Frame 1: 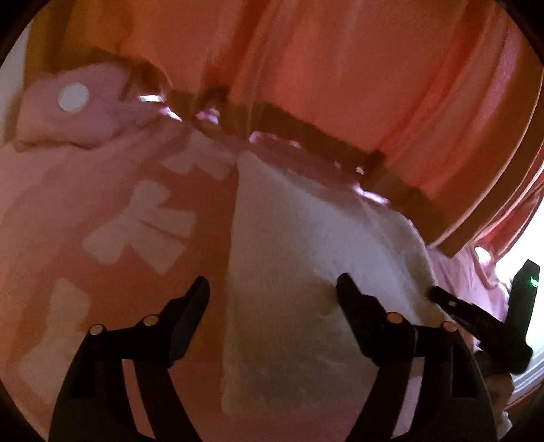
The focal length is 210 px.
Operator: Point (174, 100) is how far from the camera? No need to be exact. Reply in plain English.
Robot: Close to 29 centimeters.
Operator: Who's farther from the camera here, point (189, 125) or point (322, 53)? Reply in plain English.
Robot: Point (189, 125) is further away.
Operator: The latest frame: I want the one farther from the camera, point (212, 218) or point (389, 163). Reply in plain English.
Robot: The farther one is point (389, 163).
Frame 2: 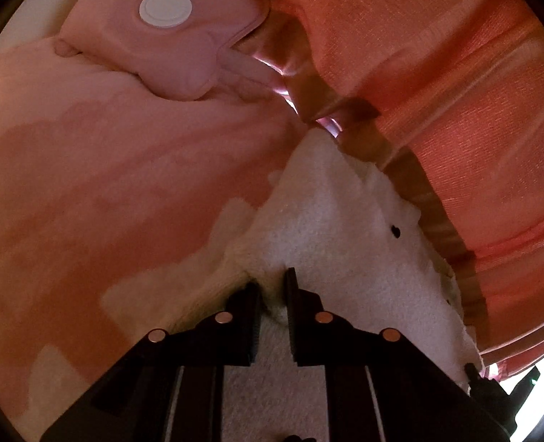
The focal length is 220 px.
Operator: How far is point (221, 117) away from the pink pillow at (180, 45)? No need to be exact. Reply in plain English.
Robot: About 9 centimeters apart.
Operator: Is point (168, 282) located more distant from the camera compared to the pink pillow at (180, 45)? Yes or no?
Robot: No
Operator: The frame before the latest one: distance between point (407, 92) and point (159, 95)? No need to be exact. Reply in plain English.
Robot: Just about 42 centimeters.
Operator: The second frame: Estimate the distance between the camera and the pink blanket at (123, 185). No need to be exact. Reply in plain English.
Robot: 10 centimeters, roughly.
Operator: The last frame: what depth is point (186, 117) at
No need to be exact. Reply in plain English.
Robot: Roughly 16 centimeters.
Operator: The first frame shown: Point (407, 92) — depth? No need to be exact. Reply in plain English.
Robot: The camera is 24 centimeters from point (407, 92).
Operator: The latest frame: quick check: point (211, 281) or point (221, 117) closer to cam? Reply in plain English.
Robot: Point (211, 281).
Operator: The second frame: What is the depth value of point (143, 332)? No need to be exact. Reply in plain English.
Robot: It's about 8 centimeters away.
